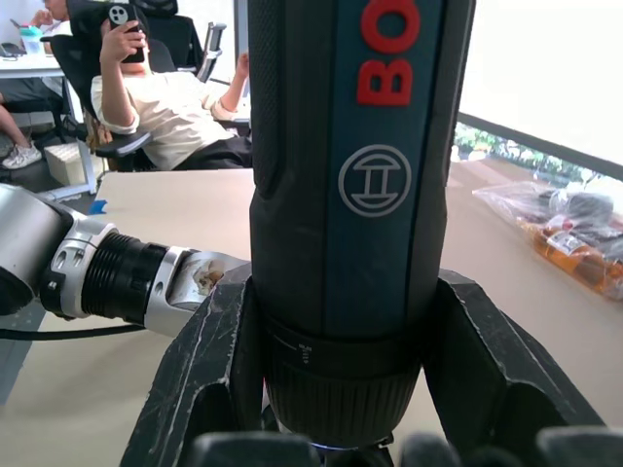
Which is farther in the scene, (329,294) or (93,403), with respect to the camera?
(93,403)

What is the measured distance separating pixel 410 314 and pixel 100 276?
23.3 centimetres

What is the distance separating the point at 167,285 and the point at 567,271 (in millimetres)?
439

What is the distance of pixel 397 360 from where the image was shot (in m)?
0.076

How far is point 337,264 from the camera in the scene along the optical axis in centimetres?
6.5

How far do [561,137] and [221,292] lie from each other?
0.965 m

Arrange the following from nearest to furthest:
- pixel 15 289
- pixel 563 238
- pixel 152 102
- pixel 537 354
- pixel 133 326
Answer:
pixel 537 354 < pixel 15 289 < pixel 133 326 < pixel 563 238 < pixel 152 102

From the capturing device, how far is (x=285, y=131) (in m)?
0.061

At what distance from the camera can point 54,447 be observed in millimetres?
236

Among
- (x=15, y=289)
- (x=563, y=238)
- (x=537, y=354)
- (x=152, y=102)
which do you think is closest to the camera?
(x=537, y=354)

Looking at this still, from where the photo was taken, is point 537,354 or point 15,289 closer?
point 537,354

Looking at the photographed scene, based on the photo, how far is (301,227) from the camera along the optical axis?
6.5 centimetres

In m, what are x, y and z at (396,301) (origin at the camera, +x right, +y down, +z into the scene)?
(0.015, 0.013, 0.070)

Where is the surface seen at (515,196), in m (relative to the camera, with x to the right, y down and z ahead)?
(0.309, -0.053, 0.589)

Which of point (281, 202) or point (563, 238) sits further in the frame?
point (563, 238)

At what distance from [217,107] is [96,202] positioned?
1070 millimetres

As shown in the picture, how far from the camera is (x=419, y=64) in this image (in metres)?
0.058

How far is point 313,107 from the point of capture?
0.059m

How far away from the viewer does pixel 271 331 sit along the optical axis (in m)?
0.077

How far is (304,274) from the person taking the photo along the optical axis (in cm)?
6.7

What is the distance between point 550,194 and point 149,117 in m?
1.193

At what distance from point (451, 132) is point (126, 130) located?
131.3 centimetres

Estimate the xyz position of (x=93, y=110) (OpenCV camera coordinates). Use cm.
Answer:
(-81.6, -44.5, 141.2)
